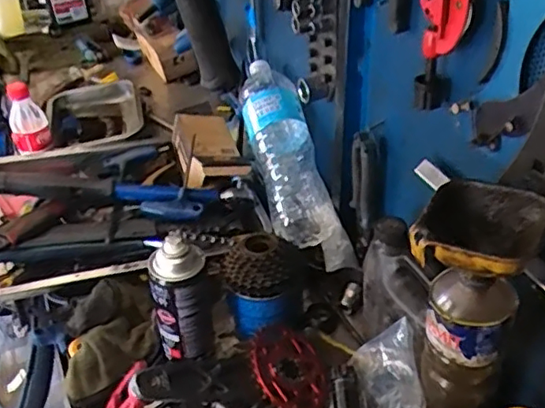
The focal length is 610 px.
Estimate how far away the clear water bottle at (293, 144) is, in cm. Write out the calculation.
Edges: (254, 62), (312, 246)
Physical span: about 28.3 cm
Apparent span = sqrt((312 - 254)^2 + (246 - 62)^2) = 193 px
Distance = focal length * physical span / apparent span = 610 * 28.3 / 193 = 89.4 cm
